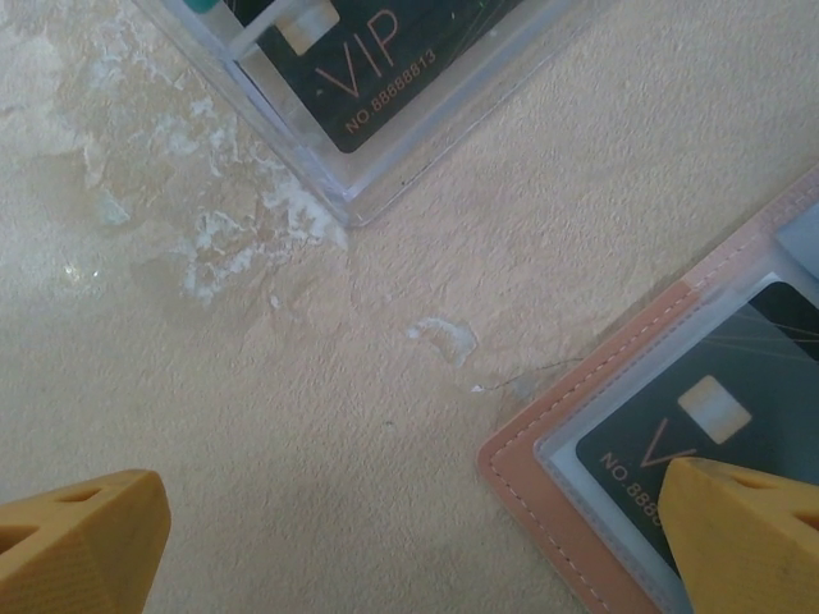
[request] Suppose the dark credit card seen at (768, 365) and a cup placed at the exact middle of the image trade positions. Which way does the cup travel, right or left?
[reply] right
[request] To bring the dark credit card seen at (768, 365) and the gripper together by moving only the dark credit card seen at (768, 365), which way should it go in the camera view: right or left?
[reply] left
